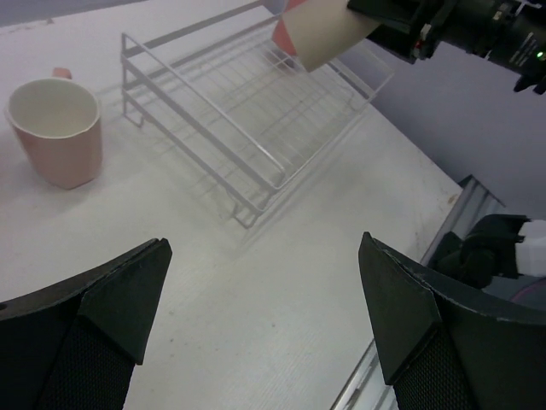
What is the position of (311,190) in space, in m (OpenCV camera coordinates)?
(0.055, -0.028, 0.552)

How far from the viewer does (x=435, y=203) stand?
657 mm

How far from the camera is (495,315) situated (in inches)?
2.53

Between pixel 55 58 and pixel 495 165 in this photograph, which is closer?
pixel 55 58

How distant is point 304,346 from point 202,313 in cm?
13.6

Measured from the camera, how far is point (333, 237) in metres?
0.522

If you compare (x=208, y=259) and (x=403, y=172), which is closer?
(x=208, y=259)

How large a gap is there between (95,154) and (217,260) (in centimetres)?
19.3

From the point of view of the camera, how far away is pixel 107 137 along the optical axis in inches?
18.17

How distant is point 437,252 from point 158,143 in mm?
494

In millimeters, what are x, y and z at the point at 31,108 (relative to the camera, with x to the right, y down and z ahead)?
(-258, -103, 345)

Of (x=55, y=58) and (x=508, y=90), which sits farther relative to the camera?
(x=508, y=90)

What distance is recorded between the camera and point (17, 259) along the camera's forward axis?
353 mm

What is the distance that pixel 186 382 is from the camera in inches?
13.97

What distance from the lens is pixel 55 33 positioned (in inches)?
20.32

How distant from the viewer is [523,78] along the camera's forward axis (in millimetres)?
345

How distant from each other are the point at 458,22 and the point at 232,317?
41.1 cm
